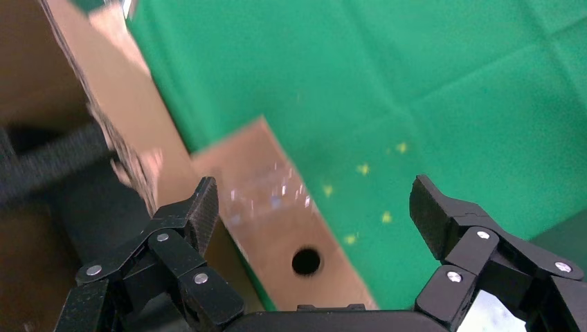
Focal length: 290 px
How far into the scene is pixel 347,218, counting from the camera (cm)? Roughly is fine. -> 24
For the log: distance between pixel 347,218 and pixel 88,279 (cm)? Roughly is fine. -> 18
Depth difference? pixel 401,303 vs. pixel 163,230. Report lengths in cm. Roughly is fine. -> 13
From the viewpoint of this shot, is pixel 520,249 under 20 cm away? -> yes
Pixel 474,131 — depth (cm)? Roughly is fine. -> 25
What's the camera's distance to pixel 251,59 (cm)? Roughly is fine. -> 24
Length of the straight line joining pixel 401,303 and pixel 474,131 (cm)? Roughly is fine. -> 15
